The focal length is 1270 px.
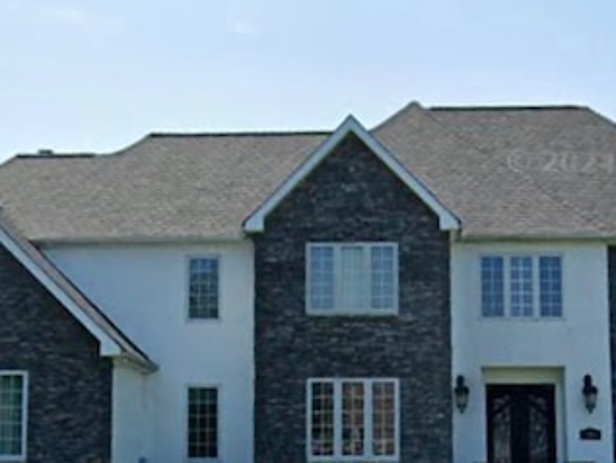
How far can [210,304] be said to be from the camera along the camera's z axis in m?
25.6

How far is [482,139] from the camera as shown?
29511mm

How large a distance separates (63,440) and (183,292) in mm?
4360

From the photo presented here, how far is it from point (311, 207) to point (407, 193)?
6.07 ft

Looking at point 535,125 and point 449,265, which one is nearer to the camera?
point 449,265

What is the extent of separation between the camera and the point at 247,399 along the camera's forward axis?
25038 mm

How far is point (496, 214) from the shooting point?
25.6m

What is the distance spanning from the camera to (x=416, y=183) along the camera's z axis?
79.3 feet

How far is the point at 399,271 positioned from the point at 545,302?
3293mm

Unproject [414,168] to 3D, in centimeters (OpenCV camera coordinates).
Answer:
(235, -139, 2779)

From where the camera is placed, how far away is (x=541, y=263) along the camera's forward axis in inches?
1000

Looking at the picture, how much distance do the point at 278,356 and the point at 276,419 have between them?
1.17 metres

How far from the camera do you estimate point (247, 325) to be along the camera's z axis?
2532 centimetres

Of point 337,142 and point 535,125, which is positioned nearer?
point 337,142

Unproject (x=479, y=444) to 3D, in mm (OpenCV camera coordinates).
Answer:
(3359, 4180, 24649)

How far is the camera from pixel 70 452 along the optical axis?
73.6 ft

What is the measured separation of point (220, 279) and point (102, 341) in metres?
3.95

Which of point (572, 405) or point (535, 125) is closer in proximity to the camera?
point (572, 405)

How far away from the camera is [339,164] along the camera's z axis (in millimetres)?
24534

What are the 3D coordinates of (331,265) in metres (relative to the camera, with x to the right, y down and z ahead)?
(0.45, 0.65, 24.29)

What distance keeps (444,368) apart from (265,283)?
3.78 metres
